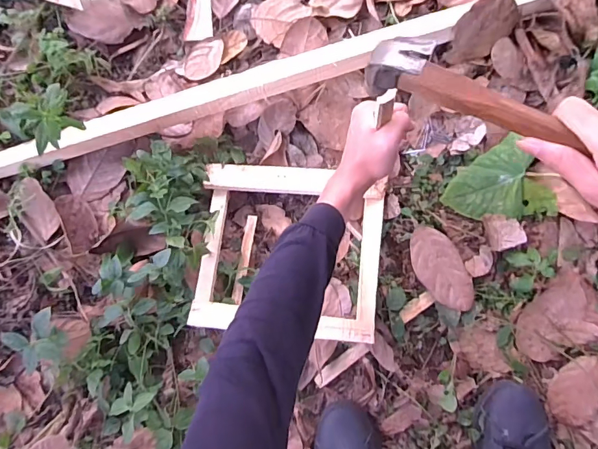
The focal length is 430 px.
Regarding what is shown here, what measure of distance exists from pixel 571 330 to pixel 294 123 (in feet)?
1.638

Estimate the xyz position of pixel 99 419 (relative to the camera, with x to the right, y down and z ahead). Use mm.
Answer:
(-297, 290, 641)

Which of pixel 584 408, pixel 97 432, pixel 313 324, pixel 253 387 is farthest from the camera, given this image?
pixel 97 432

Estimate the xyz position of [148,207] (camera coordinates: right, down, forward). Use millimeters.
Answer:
(-216, -25, 613)

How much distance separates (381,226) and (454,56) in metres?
0.276

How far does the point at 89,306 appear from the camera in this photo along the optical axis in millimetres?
669

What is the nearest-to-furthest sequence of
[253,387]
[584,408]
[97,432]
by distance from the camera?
[253,387], [584,408], [97,432]

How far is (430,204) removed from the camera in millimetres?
659

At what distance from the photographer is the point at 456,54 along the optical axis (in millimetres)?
636

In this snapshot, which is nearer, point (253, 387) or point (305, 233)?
point (253, 387)

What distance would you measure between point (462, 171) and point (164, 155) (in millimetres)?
450

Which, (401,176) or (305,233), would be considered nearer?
(305,233)

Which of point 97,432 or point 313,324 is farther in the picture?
point 97,432

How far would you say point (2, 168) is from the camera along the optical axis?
63.9 centimetres

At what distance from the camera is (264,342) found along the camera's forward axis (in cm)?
39.9

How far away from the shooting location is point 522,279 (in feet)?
2.029

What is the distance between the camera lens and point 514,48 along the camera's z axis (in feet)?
2.042

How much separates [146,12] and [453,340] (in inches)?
27.09

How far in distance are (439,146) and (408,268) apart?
0.194m

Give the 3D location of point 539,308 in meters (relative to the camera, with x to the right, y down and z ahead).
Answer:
(0.340, 0.118, 0.611)

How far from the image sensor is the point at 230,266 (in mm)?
680

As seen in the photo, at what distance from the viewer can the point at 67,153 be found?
0.650m

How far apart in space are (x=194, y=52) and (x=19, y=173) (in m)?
0.332
